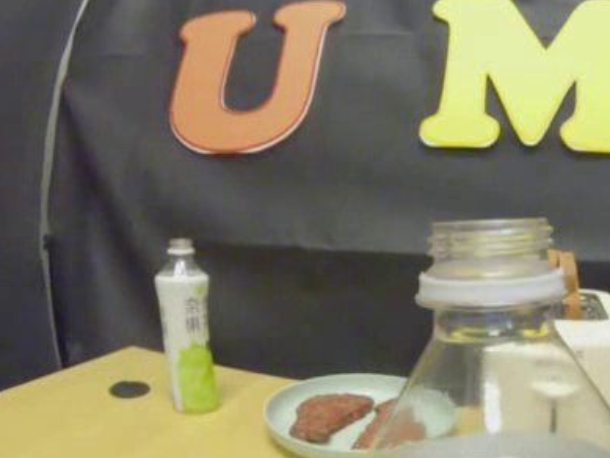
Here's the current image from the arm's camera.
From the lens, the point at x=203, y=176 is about 33.3 inches away.
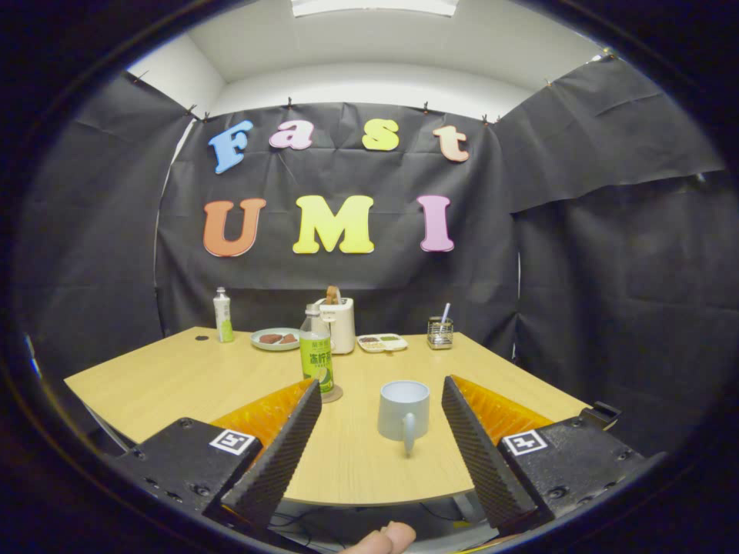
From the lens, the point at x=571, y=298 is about 29.2 inches away.
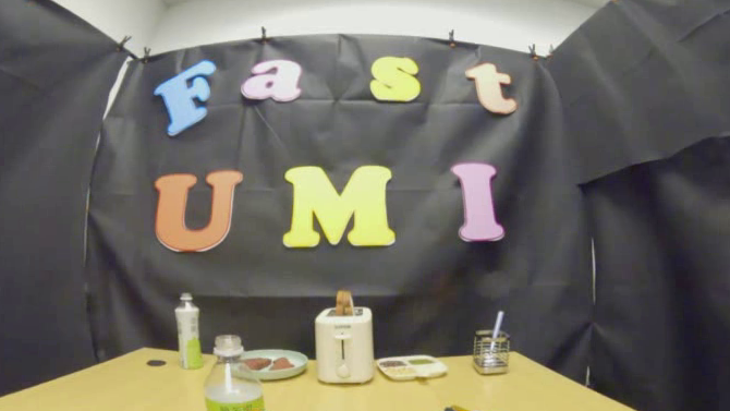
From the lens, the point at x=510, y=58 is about 52.1 inches away.
